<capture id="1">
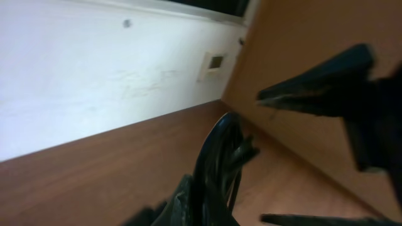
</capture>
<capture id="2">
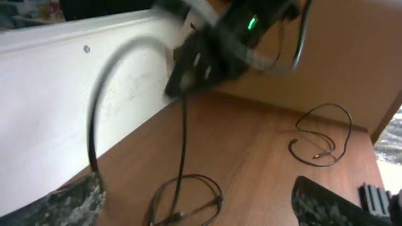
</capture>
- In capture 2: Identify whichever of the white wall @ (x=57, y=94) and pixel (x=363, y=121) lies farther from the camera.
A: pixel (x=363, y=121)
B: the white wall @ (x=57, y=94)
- A
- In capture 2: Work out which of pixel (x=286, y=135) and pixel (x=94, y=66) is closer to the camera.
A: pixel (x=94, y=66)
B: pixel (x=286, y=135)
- A
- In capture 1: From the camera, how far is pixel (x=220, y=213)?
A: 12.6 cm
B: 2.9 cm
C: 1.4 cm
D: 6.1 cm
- D
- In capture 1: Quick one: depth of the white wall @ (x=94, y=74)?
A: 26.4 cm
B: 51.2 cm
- B
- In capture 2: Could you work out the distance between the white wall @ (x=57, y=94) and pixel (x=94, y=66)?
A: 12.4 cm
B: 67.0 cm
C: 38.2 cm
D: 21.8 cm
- A
